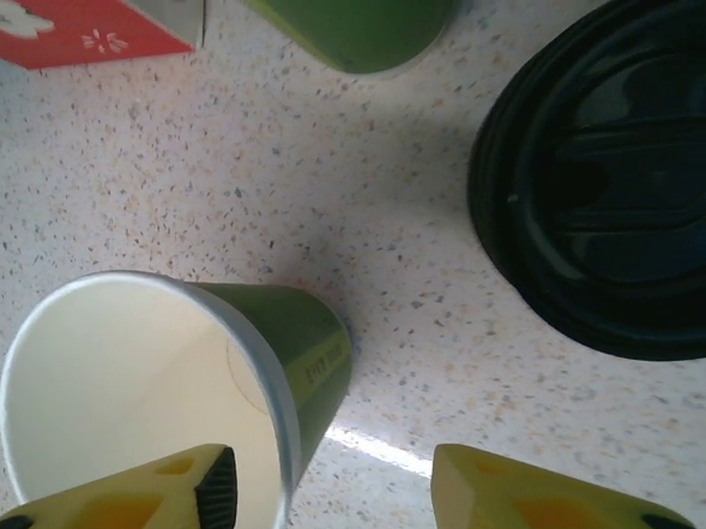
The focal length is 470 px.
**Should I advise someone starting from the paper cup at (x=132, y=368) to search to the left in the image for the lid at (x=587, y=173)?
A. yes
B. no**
B. no

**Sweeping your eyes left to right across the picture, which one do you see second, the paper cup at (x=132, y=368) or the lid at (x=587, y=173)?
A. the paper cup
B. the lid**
B. the lid

